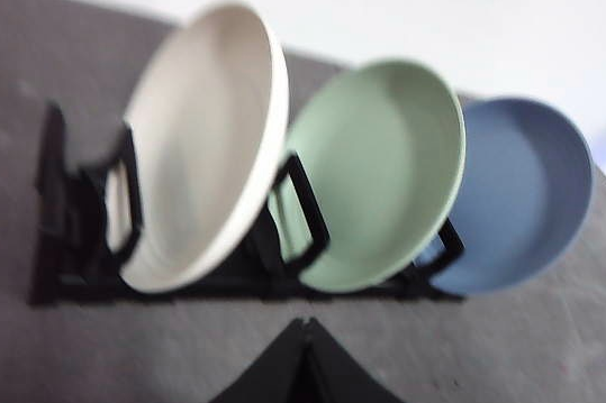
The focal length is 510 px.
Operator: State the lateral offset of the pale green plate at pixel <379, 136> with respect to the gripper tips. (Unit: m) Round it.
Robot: About 0.06 meters right.
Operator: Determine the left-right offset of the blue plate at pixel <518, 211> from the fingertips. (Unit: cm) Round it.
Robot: 20 centimeters right, more or less.
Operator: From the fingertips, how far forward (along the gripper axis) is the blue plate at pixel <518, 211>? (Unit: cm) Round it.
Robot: I'd say 36 centimeters.
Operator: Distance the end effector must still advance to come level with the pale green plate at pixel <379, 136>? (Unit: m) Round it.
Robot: The pale green plate at pixel <379, 136>: 0.32 meters.
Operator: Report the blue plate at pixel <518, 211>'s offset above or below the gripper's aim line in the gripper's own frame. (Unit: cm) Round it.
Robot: The gripper should go 8 centimeters down.
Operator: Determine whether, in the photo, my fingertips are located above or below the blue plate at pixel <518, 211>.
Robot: In the photo, the fingertips are below the blue plate at pixel <518, 211>.
